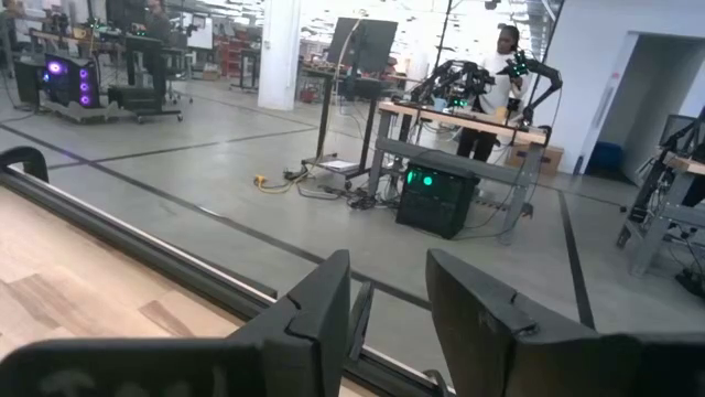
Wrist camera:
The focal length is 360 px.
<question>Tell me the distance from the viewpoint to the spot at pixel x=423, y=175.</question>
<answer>2676 millimetres.</answer>
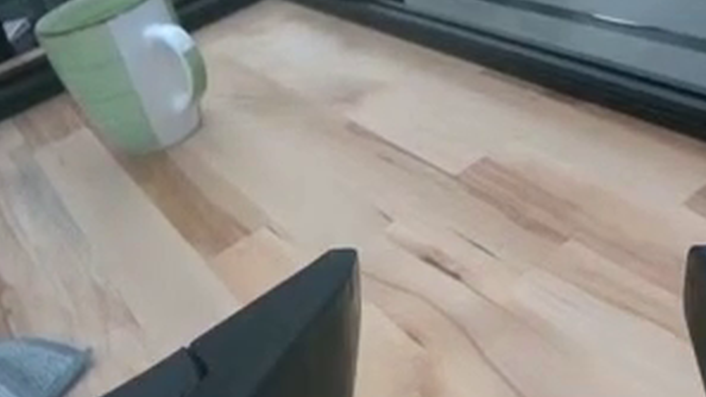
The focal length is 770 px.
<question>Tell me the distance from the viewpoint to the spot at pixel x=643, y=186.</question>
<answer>369 millimetres.</answer>
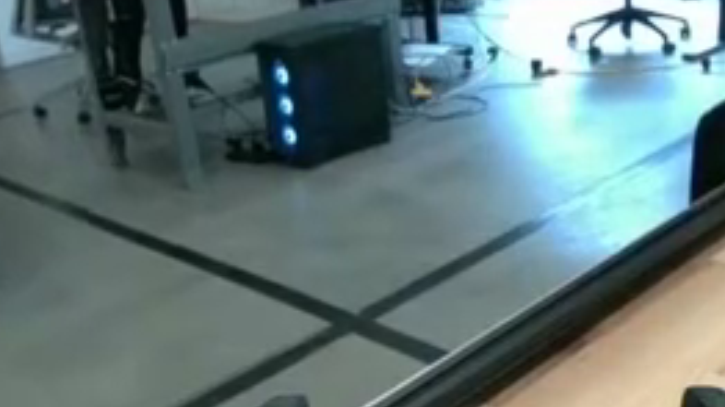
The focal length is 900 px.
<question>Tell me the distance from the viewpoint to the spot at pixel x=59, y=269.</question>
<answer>2948 millimetres.</answer>
